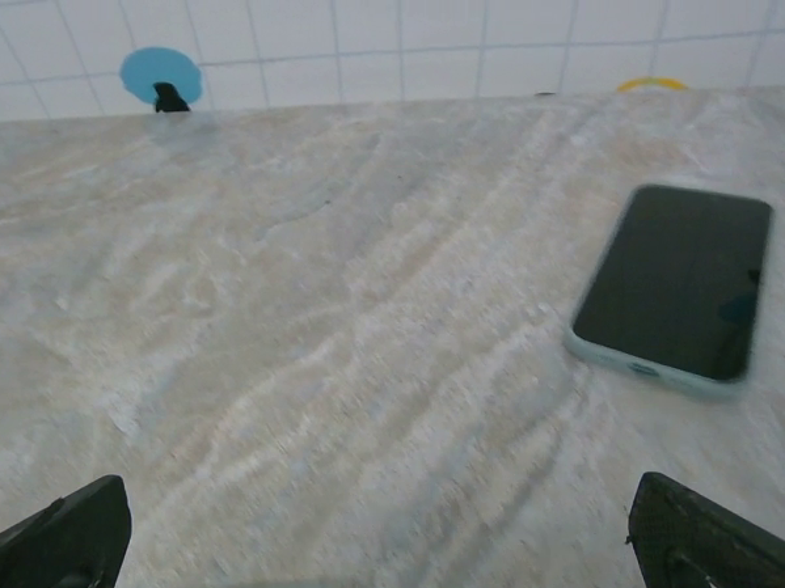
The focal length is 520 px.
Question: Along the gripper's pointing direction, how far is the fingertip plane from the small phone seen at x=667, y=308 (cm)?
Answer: The approach depth from the fingertips to the small phone seen at x=667, y=308 is about 14.1 centimeters.

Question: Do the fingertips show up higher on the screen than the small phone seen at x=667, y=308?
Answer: No.

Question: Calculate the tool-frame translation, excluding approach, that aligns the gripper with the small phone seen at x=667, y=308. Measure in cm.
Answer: Aligning the claw with the small phone seen at x=667, y=308 in the end effector's frame takes 13.1 centimeters right and 2.6 centimeters down.

